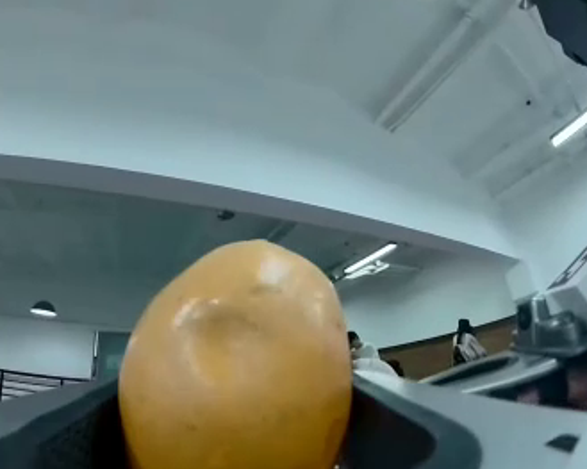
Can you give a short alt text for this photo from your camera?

Shiny orange-yellow fruit-like object close up in a white-walled room

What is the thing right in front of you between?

The orange-yellow, fruit-like object is between the dark pads of the gripper.

What is the distance between the spot at pixel 238,430 and the spot at pixel 193,97, measured point to point, in feet?

A straight line from the spot at pixel 238,430 to the spot at pixel 193,97 would be 6.5 feet long.

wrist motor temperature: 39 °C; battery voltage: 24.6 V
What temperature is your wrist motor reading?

My wrist motor is reading 39 °C.

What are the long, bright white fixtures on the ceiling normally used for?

Lighting the room

